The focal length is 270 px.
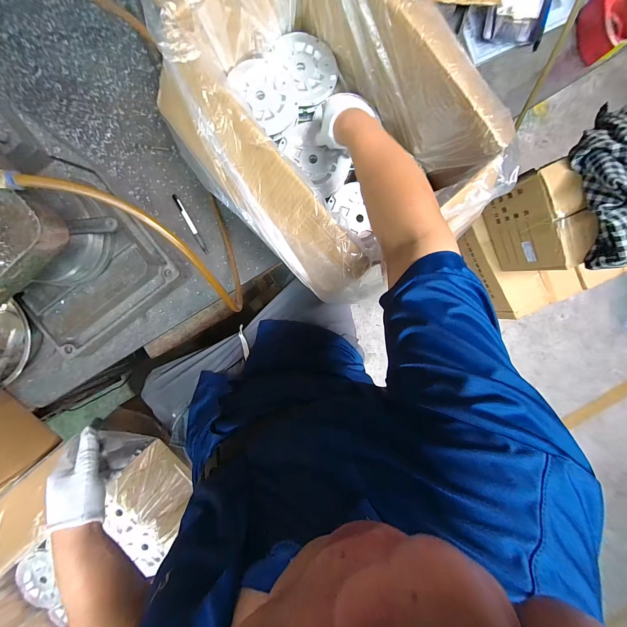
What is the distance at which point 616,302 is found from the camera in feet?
4.113

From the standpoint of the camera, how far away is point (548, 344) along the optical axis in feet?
4.252

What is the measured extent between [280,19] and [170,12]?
0.716 ft

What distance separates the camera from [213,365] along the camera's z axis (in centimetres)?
61.1

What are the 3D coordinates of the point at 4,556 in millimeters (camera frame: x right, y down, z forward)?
(-616, 484, 532)

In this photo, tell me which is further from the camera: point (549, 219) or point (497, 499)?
point (549, 219)

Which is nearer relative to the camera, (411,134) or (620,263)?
(411,134)

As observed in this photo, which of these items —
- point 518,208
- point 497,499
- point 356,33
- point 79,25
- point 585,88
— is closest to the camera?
point 497,499

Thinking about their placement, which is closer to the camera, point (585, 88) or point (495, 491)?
point (495, 491)

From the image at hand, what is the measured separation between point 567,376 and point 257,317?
61.49 inches

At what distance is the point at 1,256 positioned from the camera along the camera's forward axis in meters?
0.284

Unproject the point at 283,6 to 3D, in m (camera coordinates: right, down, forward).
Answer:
(-0.051, -0.520, 0.453)

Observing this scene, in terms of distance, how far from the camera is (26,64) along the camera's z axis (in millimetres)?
543

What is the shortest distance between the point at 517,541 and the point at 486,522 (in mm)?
15

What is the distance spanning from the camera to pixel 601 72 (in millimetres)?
1164

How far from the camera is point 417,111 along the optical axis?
45.6 cm

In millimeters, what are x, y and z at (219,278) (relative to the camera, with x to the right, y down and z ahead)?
(-211, -78, 601)

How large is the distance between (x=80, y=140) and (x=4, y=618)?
3.453ft

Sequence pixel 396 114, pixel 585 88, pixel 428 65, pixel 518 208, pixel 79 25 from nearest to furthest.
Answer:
pixel 428 65, pixel 396 114, pixel 79 25, pixel 518 208, pixel 585 88

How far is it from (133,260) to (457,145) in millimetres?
617

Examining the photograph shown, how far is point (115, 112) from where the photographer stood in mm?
561

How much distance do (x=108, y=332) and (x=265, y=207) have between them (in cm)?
43.7

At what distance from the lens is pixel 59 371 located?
1.972 feet
